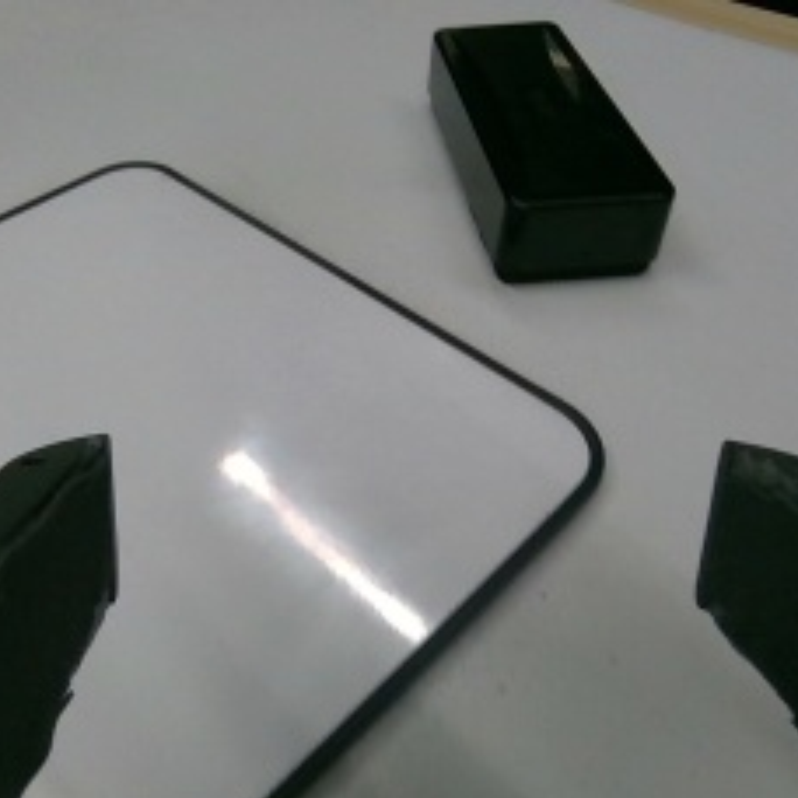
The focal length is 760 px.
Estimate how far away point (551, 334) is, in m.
0.213
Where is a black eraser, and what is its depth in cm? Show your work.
Pixel: (565, 183)
Opposite edges: (463, 179), (624, 119)
Size in pixels = √((624 - 463)² + (179 - 119)²) = 172 px
Physical size ≈ 5.2 cm
Depth = focal length × physical size / size in pixels = 760 × 5.2 / 172 = 23.0 cm
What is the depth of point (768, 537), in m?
0.084
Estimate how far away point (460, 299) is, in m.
0.225
